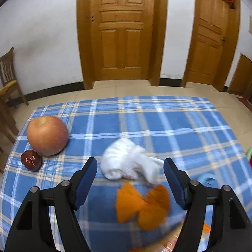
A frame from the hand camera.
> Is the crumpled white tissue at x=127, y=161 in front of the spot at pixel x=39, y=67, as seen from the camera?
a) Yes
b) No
a) Yes
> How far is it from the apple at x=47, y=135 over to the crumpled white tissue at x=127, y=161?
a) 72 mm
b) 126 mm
b) 126 mm
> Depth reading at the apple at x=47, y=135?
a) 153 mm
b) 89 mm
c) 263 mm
a) 153 mm
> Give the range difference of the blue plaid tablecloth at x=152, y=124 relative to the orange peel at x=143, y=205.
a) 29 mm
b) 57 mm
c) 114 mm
c) 114 mm
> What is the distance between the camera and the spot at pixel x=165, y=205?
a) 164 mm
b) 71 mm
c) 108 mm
c) 108 mm
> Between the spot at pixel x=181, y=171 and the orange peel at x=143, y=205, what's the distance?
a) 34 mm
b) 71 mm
b) 71 mm
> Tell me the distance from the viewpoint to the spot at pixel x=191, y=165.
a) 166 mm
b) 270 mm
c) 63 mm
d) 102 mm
a) 166 mm
